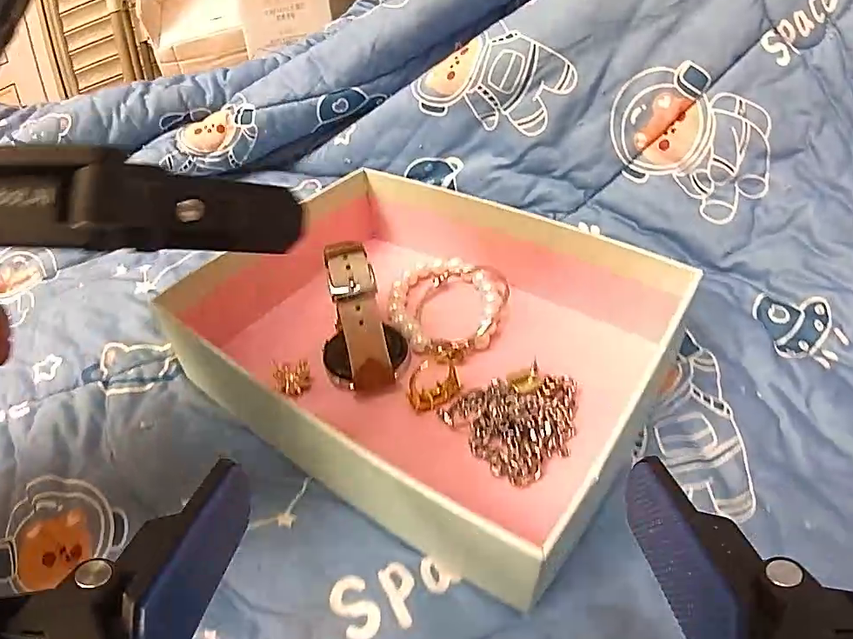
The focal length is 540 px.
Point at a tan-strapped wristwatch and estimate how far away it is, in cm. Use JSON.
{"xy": [366, 352], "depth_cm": 22.5}
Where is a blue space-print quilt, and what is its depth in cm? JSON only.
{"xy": [752, 89], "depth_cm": 26.1}
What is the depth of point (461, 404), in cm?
22.9
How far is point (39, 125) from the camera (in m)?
0.331
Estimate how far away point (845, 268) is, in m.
0.248
